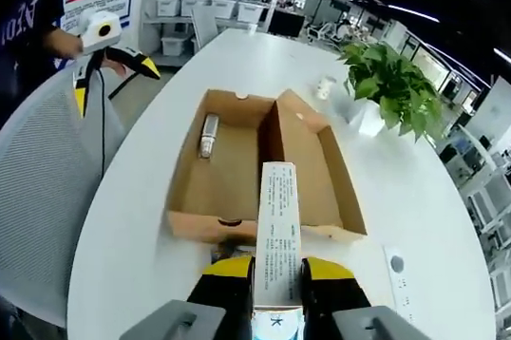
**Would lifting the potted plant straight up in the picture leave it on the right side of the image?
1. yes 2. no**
1. yes

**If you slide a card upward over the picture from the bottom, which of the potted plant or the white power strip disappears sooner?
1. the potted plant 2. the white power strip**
2. the white power strip

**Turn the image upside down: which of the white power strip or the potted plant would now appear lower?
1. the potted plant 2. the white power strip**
1. the potted plant

